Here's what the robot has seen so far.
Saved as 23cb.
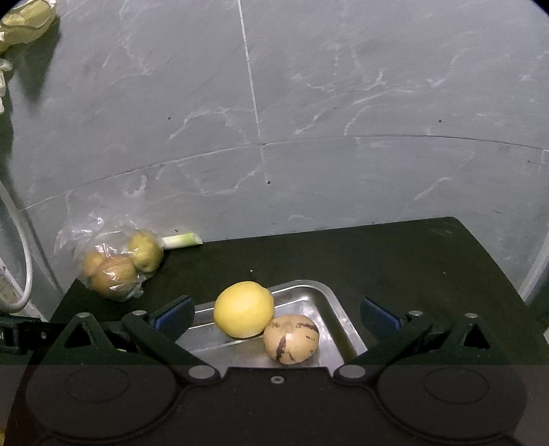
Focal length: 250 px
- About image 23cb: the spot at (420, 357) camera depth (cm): 5.5
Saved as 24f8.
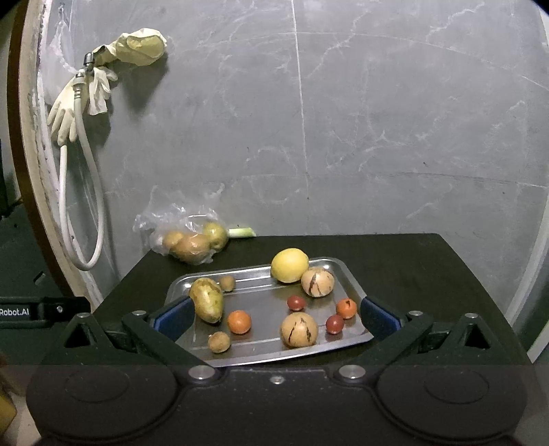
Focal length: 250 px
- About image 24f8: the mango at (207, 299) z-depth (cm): 30.7
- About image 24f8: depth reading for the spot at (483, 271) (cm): 50.7
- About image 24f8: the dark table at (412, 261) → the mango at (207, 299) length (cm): 36.3
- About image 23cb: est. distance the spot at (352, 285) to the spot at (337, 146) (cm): 16.0
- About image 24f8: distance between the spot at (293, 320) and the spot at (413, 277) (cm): 24.4
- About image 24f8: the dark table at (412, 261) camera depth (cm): 42.2
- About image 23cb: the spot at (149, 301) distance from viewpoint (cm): 28.3
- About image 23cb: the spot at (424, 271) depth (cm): 25.9
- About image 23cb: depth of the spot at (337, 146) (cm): 28.0
